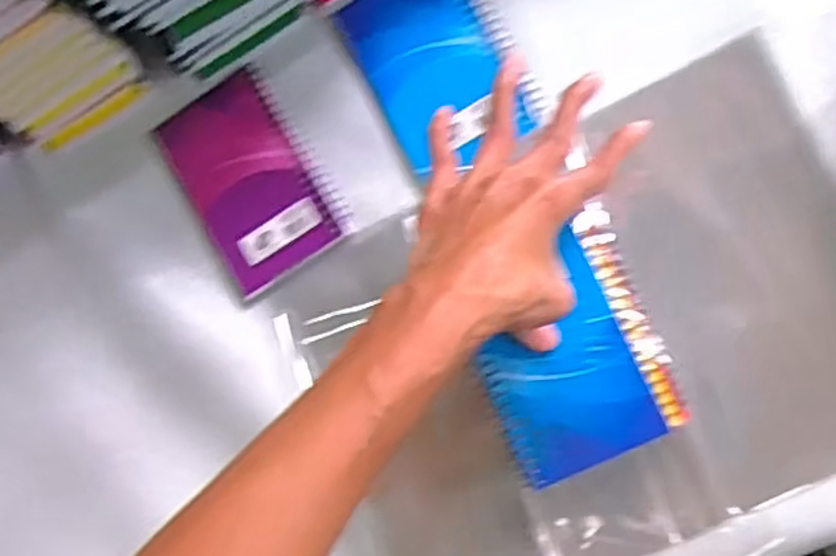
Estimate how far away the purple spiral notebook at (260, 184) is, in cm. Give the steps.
Edge pixels: (196, 98), (295, 268)
Actual span ≈ 12.9 cm
Apparent span = √((295 − 196)² + (268 − 98)²) = 197 px
Focal length ≈ 790 px
Distance from the camera = focal length × actual span ÷ apparent span = 790 × 12.9 ÷ 197 = 51.7 cm
